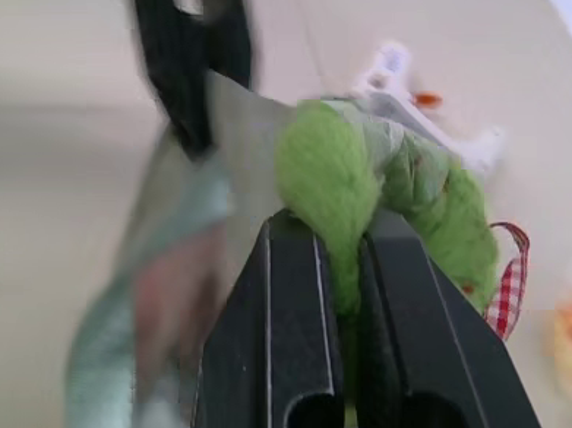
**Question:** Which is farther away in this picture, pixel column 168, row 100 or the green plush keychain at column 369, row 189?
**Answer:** pixel column 168, row 100

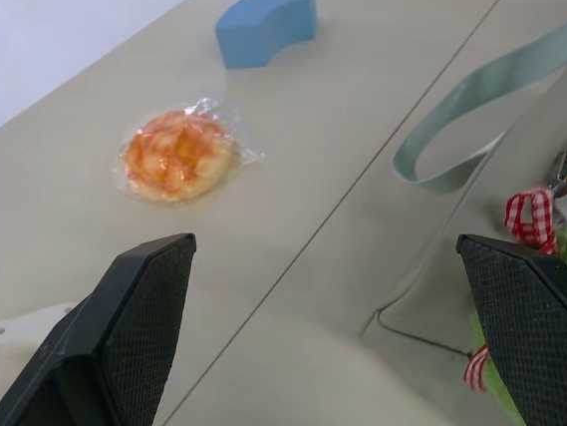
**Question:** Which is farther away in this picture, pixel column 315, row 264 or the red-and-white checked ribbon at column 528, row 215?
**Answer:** pixel column 315, row 264

